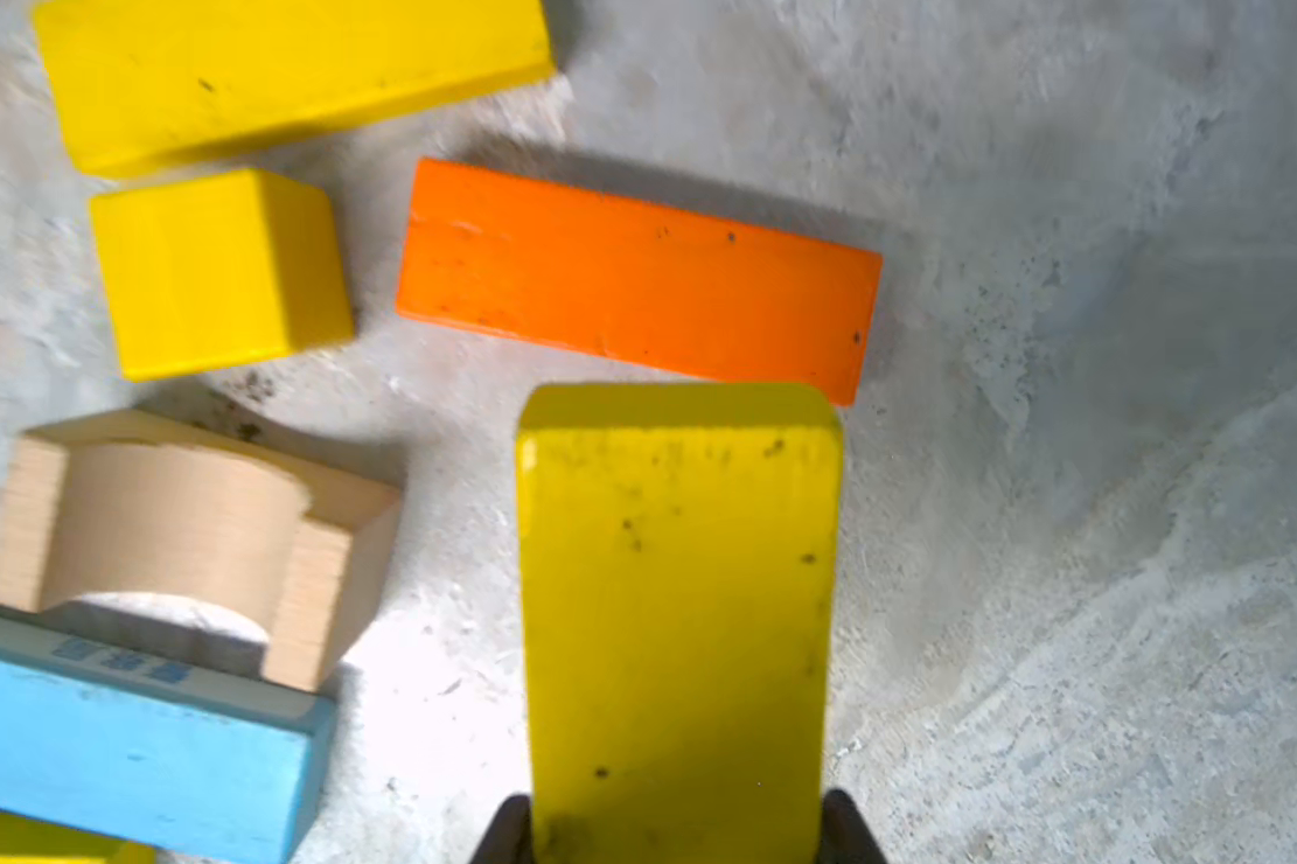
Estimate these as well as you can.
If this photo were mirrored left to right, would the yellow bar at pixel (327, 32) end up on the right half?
Yes.

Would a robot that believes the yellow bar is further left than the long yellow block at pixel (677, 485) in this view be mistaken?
No.

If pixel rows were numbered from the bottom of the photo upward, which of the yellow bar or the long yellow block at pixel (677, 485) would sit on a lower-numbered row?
The long yellow block.

